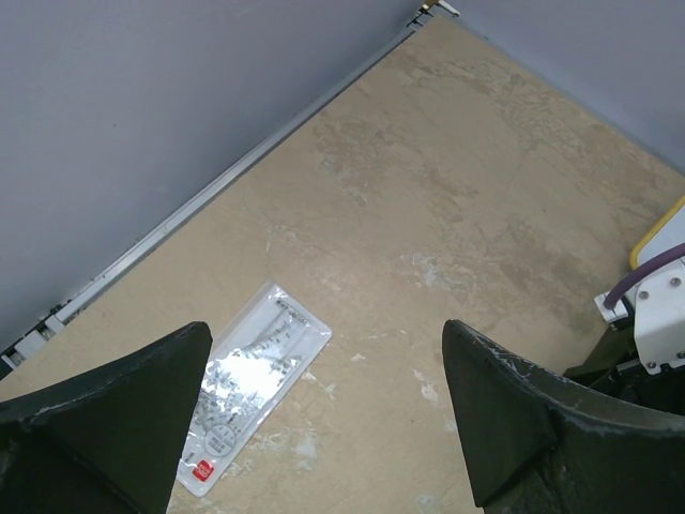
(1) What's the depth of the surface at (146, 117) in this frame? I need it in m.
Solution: 0.358
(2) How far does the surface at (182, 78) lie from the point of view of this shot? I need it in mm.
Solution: 363
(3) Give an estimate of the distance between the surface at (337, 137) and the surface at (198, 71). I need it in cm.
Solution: 17.1
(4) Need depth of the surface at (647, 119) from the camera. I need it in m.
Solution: 0.556
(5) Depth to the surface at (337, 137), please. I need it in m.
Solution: 0.487
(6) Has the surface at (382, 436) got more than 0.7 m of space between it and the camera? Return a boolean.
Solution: False
